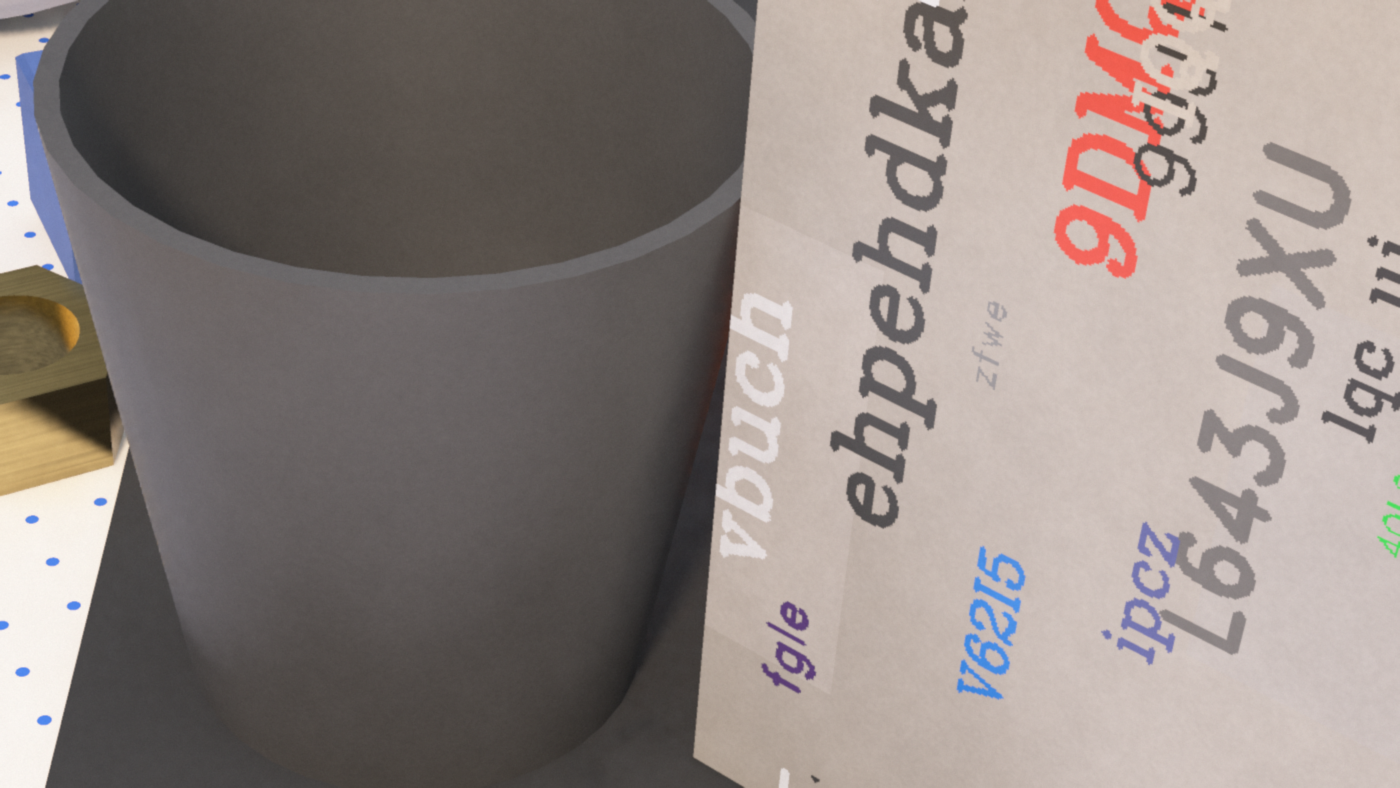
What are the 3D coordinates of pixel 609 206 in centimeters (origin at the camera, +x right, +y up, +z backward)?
(-1.2, 2.6, -36.7)

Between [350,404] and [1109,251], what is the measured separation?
0.283ft

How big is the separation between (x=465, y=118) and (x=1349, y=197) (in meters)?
0.150

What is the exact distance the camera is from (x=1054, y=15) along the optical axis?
0.267 metres

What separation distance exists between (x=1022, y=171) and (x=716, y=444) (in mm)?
144

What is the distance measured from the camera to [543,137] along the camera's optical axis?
0.369 meters

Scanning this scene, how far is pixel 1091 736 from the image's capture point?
31.1 cm

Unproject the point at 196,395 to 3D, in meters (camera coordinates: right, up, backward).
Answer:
(-0.058, 0.000, -0.308)

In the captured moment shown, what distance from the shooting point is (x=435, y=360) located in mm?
295

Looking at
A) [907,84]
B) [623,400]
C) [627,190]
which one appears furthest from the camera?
[627,190]

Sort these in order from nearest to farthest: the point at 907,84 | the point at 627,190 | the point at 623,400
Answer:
1. the point at 907,84
2. the point at 623,400
3. the point at 627,190

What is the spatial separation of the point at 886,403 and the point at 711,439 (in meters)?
0.112

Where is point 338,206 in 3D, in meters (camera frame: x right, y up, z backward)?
(-0.051, 0.026, -0.374)

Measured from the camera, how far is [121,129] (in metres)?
0.340

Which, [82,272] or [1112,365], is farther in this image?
[82,272]

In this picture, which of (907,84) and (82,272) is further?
(82,272)

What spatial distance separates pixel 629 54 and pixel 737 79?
0.024m

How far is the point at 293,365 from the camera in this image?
0.297 m

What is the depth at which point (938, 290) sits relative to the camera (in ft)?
0.964

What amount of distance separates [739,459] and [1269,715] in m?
0.072

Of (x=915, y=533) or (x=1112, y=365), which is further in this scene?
(x=915, y=533)

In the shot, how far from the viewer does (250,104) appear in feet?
1.180

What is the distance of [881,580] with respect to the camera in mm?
321
